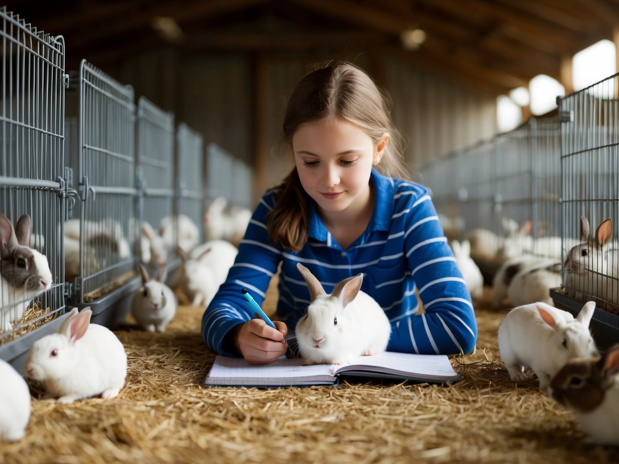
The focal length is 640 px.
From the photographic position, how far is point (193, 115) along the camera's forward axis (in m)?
13.3

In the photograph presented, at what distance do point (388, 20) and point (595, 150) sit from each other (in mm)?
9803

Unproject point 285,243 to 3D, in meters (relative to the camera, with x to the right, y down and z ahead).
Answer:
(-0.09, 0.05, 2.43)

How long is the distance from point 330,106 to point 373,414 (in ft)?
3.46

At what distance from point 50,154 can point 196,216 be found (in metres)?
4.51

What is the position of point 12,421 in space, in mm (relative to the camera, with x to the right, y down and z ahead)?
(-665, 423, 1437)

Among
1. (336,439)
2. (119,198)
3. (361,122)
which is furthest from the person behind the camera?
(119,198)

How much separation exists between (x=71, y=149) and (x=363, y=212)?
2081 millimetres

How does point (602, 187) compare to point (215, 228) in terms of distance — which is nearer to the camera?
point (602, 187)

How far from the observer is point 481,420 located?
1610mm

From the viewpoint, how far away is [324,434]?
151cm

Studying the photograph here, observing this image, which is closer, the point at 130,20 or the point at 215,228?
the point at 215,228

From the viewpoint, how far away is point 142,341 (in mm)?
2719

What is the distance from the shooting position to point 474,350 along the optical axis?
2.46m

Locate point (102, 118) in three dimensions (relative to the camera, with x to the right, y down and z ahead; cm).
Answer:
(-104, -57, 324)

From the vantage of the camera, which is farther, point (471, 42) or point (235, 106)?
point (235, 106)

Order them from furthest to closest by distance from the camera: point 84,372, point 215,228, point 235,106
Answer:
point 235,106 > point 215,228 > point 84,372

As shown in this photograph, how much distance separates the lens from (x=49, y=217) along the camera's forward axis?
7.83 feet

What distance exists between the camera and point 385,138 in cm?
244

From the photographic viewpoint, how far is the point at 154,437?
4.85ft

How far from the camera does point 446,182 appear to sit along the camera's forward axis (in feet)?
32.6

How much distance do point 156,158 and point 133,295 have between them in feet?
5.87

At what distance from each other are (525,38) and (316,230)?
8394mm
